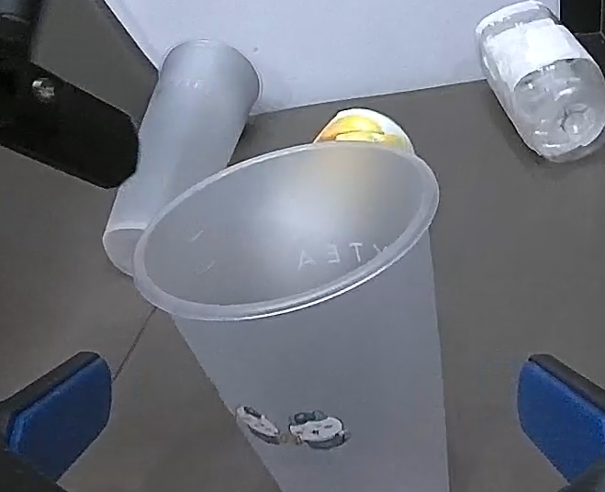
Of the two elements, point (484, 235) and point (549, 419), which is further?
point (484, 235)

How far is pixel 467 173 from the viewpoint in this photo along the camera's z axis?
42.3 centimetres

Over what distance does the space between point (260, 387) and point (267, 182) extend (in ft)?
0.242

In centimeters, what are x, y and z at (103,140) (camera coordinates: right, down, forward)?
(-4.3, -2.2, 14.1)

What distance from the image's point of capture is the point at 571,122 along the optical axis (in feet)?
1.252

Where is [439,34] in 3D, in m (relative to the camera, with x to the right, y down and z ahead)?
(0.106, -0.163, 0.506)

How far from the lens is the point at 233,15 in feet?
1.719

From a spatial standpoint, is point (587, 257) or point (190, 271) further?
point (587, 257)

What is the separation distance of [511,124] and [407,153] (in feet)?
0.926

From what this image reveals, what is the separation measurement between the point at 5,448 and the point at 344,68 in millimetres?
497

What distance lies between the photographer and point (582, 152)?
15.49 inches

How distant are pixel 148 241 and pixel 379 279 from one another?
0.073 metres

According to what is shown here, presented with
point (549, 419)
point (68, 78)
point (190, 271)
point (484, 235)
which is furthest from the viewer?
point (68, 78)

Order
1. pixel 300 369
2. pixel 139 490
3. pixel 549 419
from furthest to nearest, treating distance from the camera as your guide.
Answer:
1. pixel 139 490
2. pixel 300 369
3. pixel 549 419

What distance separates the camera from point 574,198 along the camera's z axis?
14.94 inches

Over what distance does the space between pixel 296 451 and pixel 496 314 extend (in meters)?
0.176

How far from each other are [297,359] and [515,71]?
0.292 meters

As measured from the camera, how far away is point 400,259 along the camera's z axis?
160mm

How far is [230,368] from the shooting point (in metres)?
0.174

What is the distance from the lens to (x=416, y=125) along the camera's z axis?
0.476m

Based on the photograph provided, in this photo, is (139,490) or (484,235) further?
(484,235)

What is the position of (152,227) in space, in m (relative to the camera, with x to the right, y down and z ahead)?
(-0.045, -0.005, 0.201)

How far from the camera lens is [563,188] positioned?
0.389 metres
